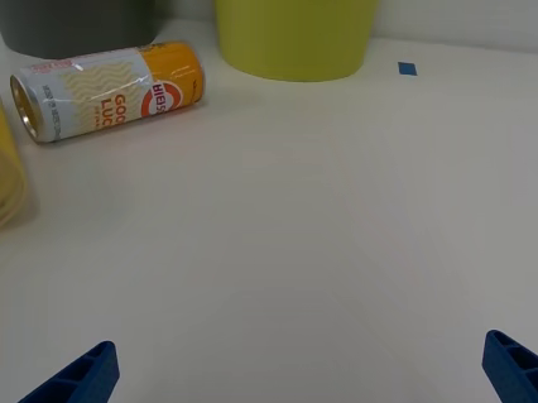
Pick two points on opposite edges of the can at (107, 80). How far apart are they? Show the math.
Real span ≈ 5.3 cm
Opposite edges: (100, 53), (118, 124)
Span in pixels = sqrt((118 - 100)^2 + (124 - 53)^2) = 73 px
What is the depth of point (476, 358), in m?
0.230
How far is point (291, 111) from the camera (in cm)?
43.1
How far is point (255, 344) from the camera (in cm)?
22.6
